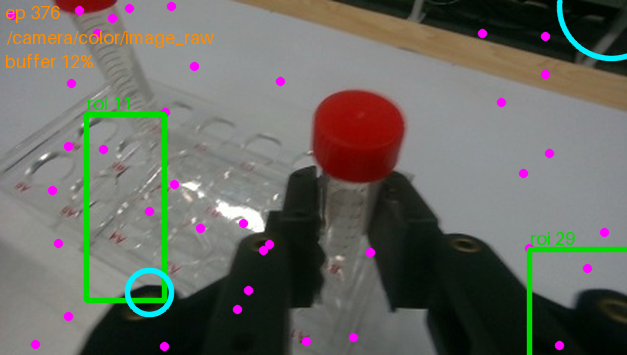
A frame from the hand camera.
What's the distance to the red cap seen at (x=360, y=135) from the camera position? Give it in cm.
5.9 cm.

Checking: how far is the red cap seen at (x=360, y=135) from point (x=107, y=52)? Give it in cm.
12.6 cm.

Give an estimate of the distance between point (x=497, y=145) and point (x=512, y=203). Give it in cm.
5.3 cm.

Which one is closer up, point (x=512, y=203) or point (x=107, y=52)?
Point (x=107, y=52).

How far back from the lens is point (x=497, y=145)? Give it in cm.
24.2 cm.

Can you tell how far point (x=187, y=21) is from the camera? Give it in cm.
33.9 cm.

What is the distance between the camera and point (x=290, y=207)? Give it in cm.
7.8 cm.

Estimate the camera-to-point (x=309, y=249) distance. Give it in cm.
7.5 cm.

